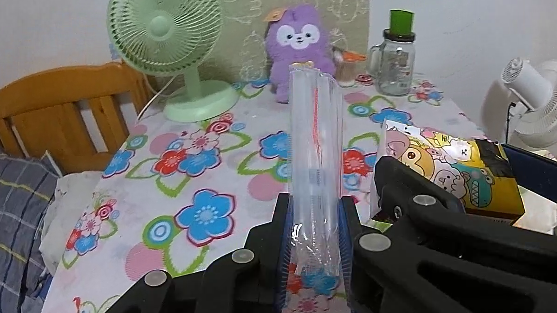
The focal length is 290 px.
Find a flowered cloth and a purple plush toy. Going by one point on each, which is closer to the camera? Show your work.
Flowered cloth: at (182, 194), depth ≈ 37.4 cm
Purple plush toy: at (298, 37), depth ≈ 58.4 cm
Compare the depths: 37.4 < 58.4
Closer: flowered cloth
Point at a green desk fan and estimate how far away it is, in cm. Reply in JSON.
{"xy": [164, 8], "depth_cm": 38.4}
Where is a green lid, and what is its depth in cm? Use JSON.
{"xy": [401, 21], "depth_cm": 54.7}
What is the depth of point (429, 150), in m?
0.127
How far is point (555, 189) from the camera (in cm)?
10.1
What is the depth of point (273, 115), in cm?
55.9
